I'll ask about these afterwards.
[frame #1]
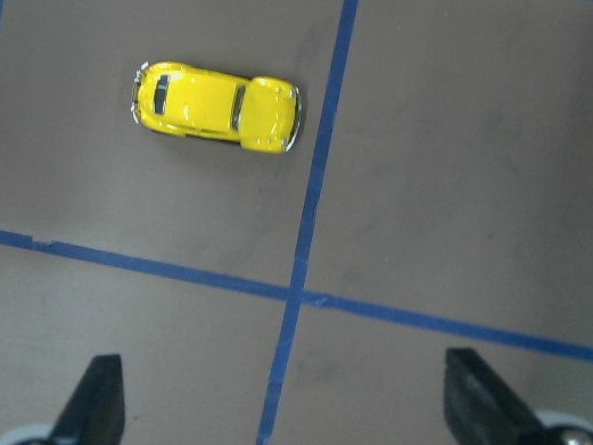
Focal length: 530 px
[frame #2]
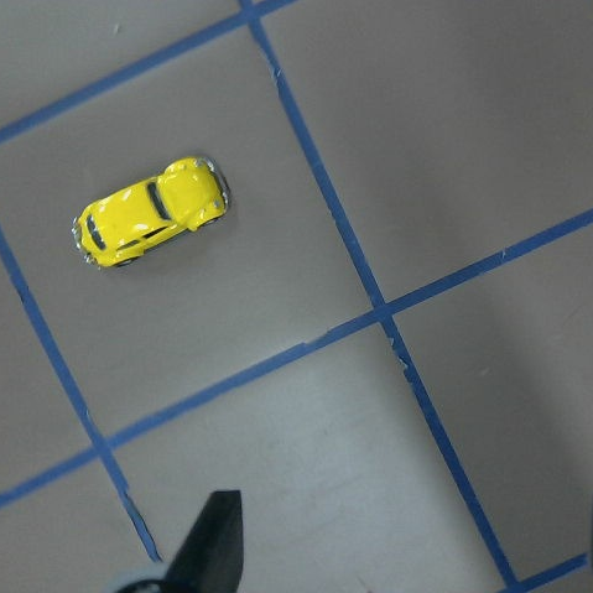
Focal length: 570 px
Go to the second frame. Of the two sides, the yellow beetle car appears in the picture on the left.
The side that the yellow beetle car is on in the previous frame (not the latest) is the left.
